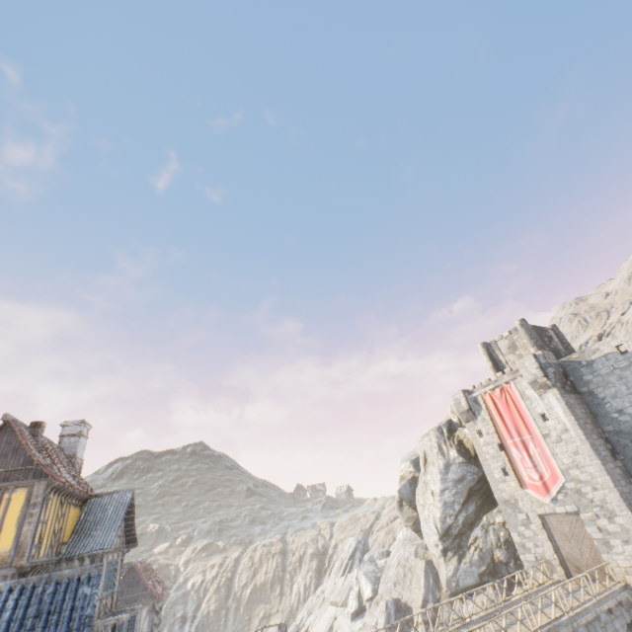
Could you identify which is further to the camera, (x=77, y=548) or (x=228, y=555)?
(x=228, y=555)

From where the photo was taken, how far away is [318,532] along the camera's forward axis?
70.0 m

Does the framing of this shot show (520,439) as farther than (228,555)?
No

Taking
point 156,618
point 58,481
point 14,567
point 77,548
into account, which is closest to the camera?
point 14,567

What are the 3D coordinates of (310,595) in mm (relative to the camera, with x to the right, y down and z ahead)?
(-848, 43688, 49312)

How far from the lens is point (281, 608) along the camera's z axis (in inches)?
1905

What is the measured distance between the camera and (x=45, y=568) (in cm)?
1518

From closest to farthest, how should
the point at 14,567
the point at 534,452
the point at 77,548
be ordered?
the point at 14,567
the point at 77,548
the point at 534,452

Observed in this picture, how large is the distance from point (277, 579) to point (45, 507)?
5482 centimetres

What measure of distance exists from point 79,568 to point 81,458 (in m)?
18.4

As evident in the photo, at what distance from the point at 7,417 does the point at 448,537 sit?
3539cm

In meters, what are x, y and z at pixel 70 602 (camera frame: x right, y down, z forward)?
(-4.84, 5.65, 6.23)

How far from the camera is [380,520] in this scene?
65438 millimetres

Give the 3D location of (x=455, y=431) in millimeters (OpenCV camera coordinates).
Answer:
(15394, 12674, 34812)

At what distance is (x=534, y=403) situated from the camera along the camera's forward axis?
25359 millimetres

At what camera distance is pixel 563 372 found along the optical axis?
25031 mm

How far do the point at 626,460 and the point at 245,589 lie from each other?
2298 inches

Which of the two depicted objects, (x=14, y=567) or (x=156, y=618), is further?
(x=156, y=618)

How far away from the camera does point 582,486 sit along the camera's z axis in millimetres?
22078

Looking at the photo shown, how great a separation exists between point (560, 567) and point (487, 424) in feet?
34.0

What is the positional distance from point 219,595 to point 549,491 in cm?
5504

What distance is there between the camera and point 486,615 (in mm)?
18688

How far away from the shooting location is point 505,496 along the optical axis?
26.6m
